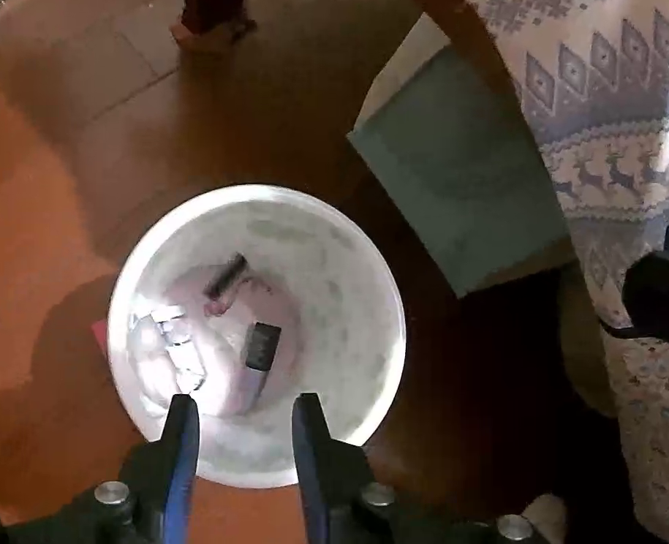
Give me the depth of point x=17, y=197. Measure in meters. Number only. 0.377
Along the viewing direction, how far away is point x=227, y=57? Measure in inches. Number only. 19.5
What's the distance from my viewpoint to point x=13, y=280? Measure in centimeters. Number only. 36.5
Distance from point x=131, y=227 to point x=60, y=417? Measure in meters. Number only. 0.209
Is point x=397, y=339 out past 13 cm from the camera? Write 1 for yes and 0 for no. 1
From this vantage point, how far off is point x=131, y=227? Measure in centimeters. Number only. 42.1
